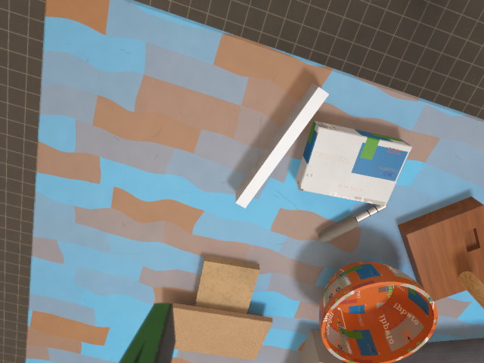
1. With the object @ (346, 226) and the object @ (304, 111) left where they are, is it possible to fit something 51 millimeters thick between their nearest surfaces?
Yes.
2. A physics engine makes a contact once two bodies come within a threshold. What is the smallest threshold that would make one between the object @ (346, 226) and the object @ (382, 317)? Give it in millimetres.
31 millimeters.
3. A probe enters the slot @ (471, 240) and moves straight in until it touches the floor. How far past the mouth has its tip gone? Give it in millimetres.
5 millimeters.
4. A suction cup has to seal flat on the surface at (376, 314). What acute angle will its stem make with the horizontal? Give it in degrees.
33°.
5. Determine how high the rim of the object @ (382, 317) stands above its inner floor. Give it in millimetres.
46 millimeters.
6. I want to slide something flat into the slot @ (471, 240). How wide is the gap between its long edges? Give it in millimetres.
12 millimeters.
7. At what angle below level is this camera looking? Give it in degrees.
66°.
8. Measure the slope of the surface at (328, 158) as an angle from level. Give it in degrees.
0°.
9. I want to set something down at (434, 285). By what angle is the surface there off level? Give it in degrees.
0°.
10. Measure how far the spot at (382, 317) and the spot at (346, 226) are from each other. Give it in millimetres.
119 millimeters.
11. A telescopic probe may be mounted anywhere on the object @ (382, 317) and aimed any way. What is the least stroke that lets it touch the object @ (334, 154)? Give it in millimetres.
57 millimeters.
